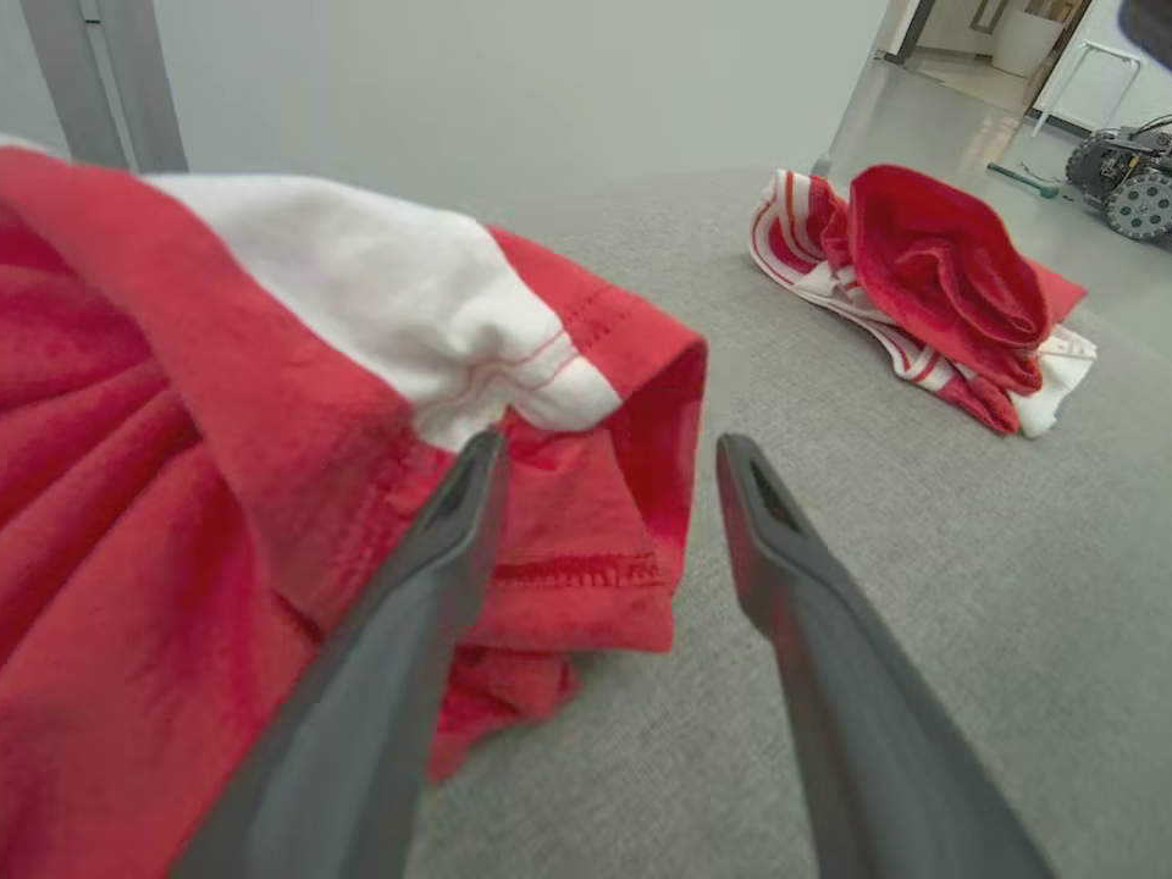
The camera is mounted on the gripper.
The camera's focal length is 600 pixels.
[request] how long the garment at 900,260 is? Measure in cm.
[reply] 18.5 cm
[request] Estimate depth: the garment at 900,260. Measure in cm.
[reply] 28.5 cm
